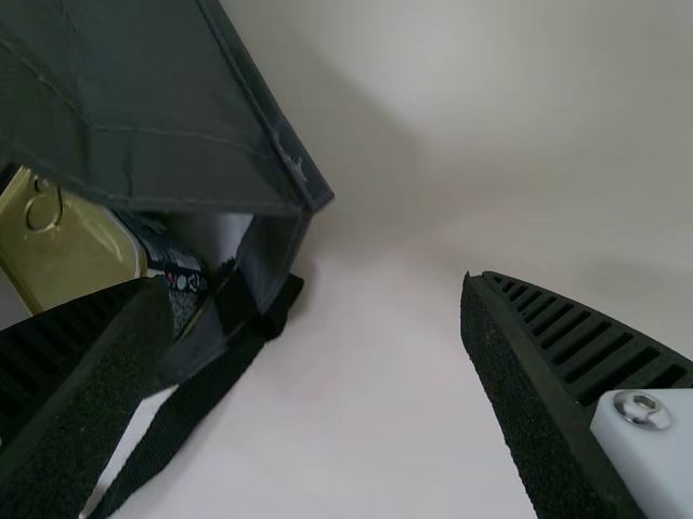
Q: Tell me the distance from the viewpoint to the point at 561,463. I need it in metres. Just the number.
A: 0.063
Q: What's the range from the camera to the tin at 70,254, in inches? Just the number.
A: 7.0
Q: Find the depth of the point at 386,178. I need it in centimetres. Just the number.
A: 18.4
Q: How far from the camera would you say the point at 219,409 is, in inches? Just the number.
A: 7.7
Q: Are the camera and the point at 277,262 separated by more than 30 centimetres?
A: no
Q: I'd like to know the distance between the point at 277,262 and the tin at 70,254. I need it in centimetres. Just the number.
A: 9.1
